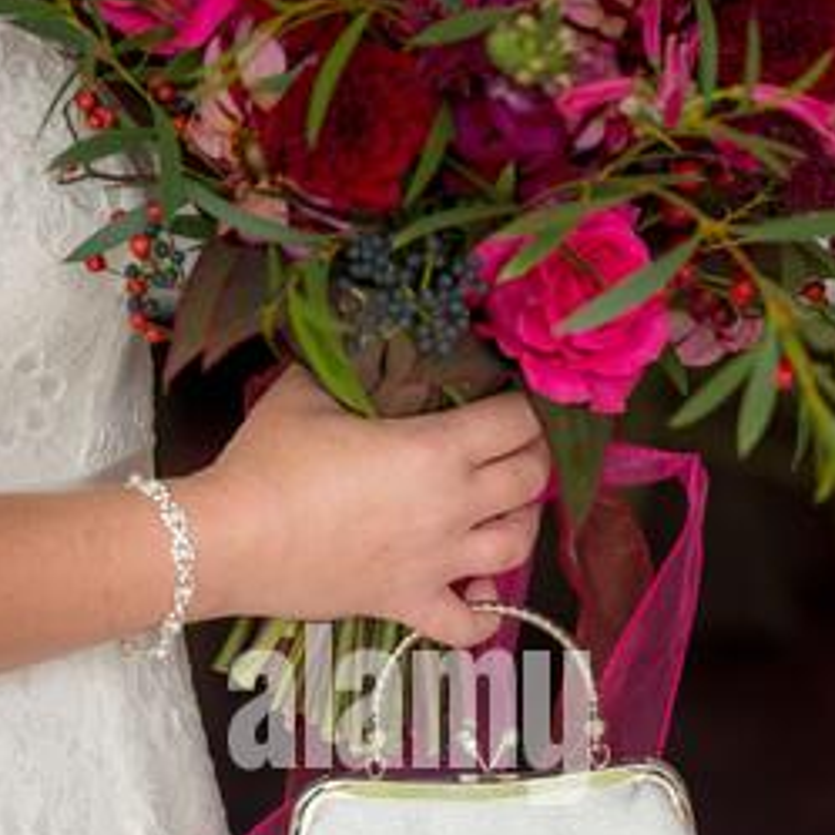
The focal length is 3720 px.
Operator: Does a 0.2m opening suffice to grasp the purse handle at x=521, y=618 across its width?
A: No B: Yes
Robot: B
